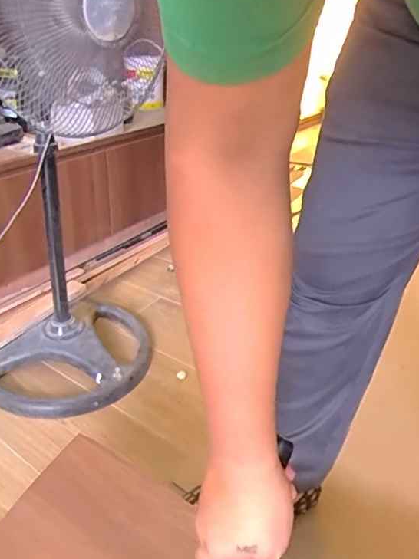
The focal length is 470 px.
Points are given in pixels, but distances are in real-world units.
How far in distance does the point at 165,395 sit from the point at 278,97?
81.1cm

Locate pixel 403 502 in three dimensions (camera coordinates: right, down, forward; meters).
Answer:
(0.317, 0.369, 0.865)

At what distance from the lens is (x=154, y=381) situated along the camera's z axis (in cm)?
104.3

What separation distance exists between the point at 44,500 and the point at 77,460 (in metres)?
0.06

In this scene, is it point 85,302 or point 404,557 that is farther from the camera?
point 85,302

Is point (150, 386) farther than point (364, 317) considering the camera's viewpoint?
Yes

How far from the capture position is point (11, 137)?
1.28 metres

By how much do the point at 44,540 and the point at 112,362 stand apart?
55.3 centimetres

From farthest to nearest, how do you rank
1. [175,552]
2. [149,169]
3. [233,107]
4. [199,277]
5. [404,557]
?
[149,169], [404,557], [175,552], [199,277], [233,107]

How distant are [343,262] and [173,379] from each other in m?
0.59

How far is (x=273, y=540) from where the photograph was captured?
38.9cm

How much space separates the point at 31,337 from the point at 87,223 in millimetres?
524

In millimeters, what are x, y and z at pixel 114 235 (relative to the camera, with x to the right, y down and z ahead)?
(-343, -159, 1645)

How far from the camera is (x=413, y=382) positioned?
1107 mm

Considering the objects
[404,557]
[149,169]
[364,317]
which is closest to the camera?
[364,317]

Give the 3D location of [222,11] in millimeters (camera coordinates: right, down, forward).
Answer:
(6, -138, 234)

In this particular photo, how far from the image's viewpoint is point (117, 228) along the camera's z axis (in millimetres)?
1603

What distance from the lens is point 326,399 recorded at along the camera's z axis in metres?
0.69

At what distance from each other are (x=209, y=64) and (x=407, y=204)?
0.33 metres

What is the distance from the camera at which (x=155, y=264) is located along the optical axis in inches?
58.51

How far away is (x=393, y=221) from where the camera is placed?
528mm

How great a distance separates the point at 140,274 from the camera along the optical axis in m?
1.44

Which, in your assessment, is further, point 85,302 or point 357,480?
point 85,302
